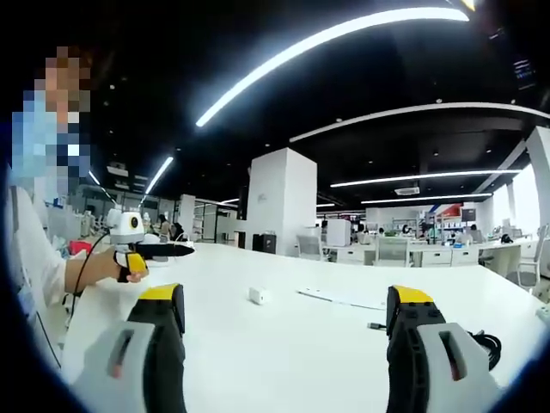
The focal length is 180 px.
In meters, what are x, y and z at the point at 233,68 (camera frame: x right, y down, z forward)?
(-0.656, -1.791, 1.716)

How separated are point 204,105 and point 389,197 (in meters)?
5.650

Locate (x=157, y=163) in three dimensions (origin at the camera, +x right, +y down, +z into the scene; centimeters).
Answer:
(-359.7, -129.9, 409.3)

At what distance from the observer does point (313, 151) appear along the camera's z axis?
3758 millimetres

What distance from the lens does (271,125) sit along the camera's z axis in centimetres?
296.7

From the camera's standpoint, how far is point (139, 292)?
1.018 ft

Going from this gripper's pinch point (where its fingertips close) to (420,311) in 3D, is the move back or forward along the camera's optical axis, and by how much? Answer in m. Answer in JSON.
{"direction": "back", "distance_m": 0.066}

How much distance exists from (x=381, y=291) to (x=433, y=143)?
389.7cm

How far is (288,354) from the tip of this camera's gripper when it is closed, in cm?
17.2

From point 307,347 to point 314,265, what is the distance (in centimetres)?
80.9

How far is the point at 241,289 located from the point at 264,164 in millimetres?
3468

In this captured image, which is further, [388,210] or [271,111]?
[388,210]

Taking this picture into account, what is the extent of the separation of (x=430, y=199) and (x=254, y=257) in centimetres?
620.9

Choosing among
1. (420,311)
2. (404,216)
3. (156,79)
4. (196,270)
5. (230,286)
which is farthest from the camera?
(404,216)

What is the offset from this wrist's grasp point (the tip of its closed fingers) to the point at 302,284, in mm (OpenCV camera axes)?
(51, 206, 471)

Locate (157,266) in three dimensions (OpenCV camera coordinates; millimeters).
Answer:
(-536, 237, 600)

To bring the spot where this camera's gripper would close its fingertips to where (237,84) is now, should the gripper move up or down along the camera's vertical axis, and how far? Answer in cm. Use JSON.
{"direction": "up", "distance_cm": 157.6}

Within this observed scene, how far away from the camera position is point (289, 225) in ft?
10.563

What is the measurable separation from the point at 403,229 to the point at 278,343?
607.6 centimetres

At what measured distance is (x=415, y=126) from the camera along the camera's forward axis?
7.870ft

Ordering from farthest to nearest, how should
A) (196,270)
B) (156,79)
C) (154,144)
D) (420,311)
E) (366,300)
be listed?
1. (154,144)
2. (156,79)
3. (196,270)
4. (366,300)
5. (420,311)

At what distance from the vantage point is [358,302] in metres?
0.404

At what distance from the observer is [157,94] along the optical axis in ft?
6.174

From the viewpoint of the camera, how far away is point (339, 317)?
13.18 inches

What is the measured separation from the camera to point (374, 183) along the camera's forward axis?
486.1 cm

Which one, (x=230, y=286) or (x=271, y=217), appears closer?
(x=230, y=286)

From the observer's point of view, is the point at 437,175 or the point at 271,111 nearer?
the point at 271,111
